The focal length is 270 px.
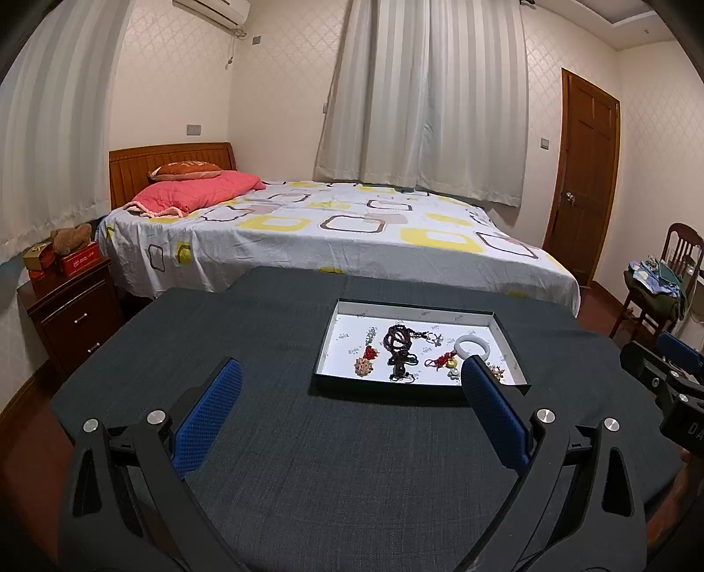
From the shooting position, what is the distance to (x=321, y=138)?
191.8cm

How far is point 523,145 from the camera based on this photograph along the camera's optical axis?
162.1 centimetres

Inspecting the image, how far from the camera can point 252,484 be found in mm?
219

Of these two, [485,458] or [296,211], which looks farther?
[296,211]

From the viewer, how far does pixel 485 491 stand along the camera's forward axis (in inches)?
8.42

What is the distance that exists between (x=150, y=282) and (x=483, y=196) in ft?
7.136

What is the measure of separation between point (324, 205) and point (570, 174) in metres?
2.119

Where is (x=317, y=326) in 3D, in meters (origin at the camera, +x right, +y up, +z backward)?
(-0.064, -0.078, -0.494)

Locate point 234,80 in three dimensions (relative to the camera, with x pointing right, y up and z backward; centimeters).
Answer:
(-104.9, 181.0, -173.3)

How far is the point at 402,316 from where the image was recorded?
0.524 meters

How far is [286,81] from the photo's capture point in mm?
1735

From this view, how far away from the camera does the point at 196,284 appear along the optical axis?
0.854 meters

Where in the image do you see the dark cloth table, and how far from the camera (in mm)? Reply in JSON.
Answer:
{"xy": [352, 440], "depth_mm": 290}

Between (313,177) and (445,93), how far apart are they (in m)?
1.247

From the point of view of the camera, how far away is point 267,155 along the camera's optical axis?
2.046 m

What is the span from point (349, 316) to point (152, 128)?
5.789 feet

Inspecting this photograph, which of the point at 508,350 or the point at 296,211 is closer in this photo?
the point at 508,350
